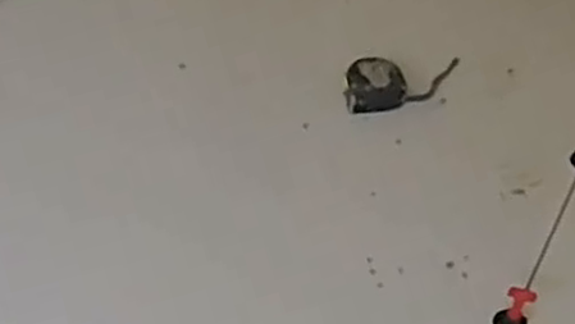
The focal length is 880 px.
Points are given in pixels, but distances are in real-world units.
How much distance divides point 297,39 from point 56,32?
31.5 cm

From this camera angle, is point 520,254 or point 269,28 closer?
point 520,254

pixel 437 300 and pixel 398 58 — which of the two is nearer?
pixel 437 300

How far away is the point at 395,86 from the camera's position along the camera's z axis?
103.7 cm

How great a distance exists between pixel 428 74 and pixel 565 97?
17.0 centimetres

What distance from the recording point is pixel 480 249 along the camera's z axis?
0.908 meters

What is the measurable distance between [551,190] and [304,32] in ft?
1.211

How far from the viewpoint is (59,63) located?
1.103 m

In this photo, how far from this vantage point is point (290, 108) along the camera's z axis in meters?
1.040

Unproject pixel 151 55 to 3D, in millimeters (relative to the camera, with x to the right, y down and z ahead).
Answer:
(-172, -135, 1109)

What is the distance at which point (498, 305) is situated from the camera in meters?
0.852

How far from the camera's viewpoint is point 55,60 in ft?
3.622

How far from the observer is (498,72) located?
1114mm

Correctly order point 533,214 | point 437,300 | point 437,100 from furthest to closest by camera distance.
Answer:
point 437,100 → point 533,214 → point 437,300

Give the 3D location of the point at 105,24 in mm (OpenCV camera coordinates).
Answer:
(-241, -182, 1156)

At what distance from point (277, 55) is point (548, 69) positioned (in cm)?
34.5

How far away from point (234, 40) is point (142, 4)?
154 millimetres

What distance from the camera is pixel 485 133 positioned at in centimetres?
103.9

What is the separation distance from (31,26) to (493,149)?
60.9cm

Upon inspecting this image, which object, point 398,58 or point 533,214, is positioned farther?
point 398,58

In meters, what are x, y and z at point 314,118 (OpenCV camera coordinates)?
(0.031, -0.051, 1.027)

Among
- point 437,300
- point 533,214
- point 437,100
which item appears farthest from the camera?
point 437,100

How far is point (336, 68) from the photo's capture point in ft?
3.562
